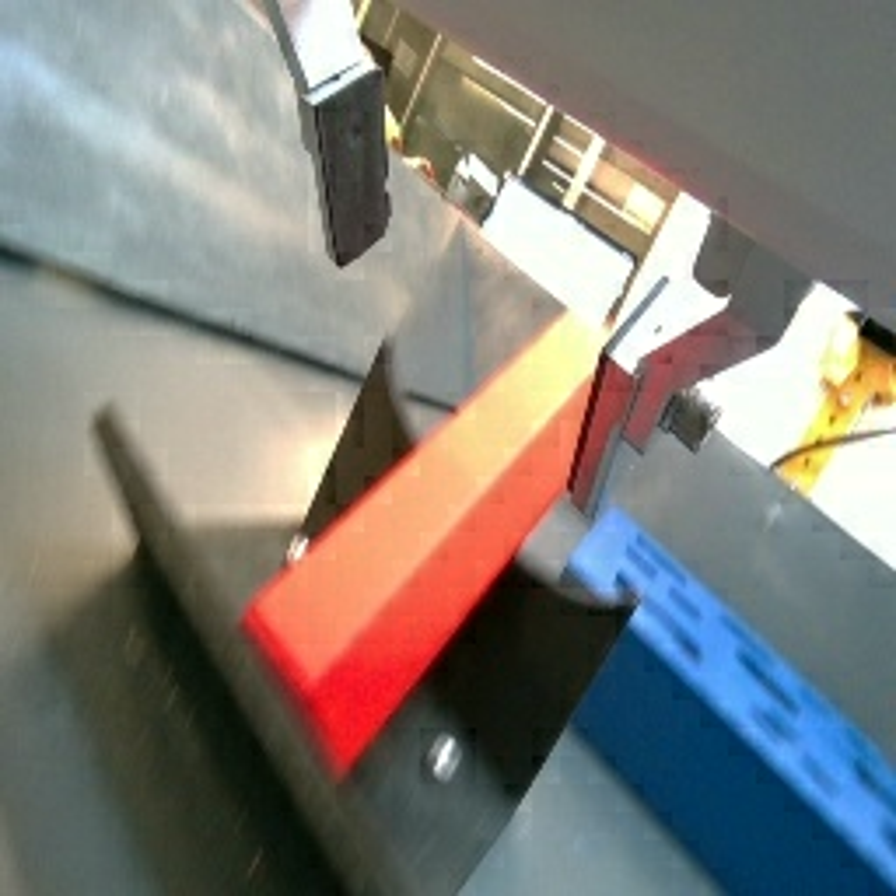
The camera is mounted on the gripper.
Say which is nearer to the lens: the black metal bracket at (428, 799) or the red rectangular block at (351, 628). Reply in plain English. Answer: Of the black metal bracket at (428, 799) and the red rectangular block at (351, 628), the lower depth value goes to the red rectangular block.
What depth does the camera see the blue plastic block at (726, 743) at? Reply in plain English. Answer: Along the camera's viewing axis, the blue plastic block at (726, 743) is 23.4 cm out.
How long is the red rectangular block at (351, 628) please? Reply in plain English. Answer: End to end, the red rectangular block at (351, 628) spans about 14.2 cm.
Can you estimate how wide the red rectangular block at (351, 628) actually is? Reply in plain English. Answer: The red rectangular block at (351, 628) is roughly 4.4 cm across.
